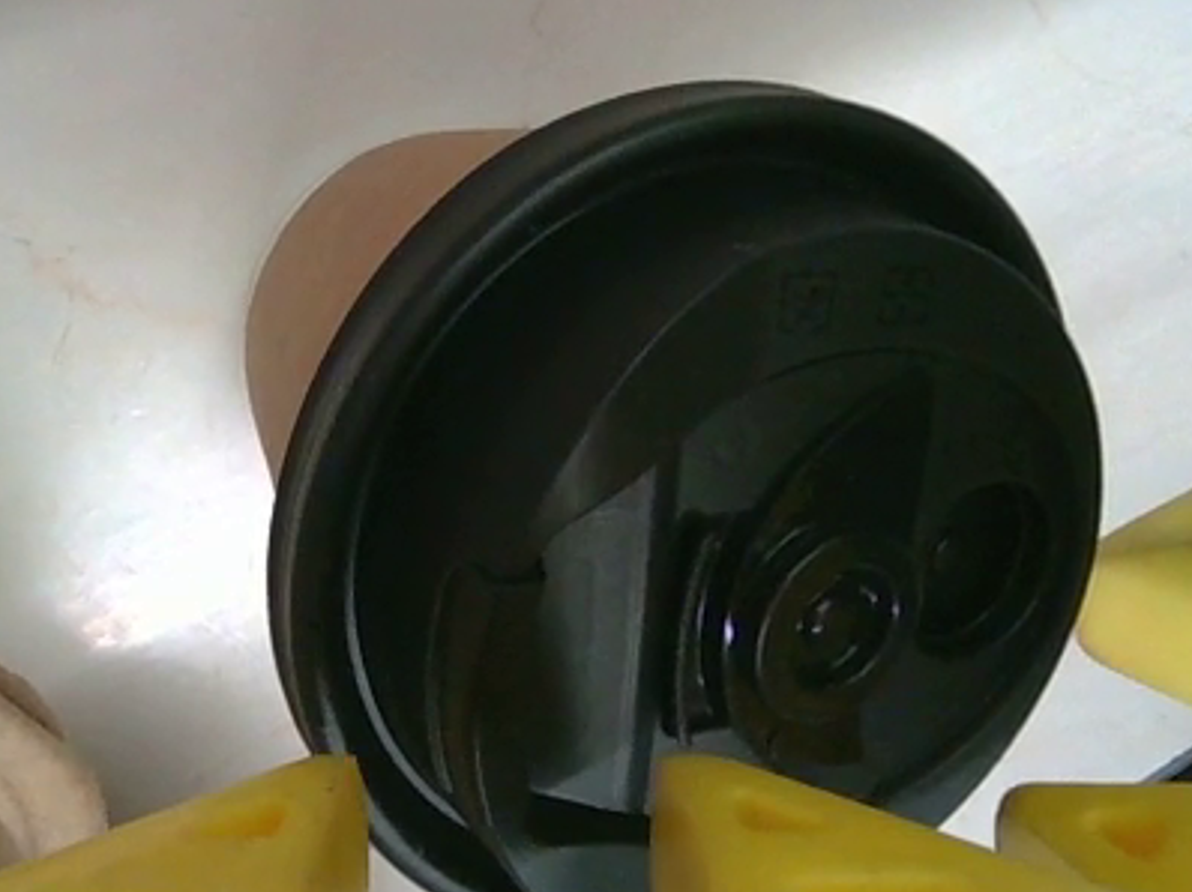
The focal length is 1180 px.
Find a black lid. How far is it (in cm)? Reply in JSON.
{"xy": [699, 447], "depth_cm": 9.3}
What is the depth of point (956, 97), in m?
0.224
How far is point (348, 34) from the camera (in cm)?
17.7
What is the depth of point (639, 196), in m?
0.099
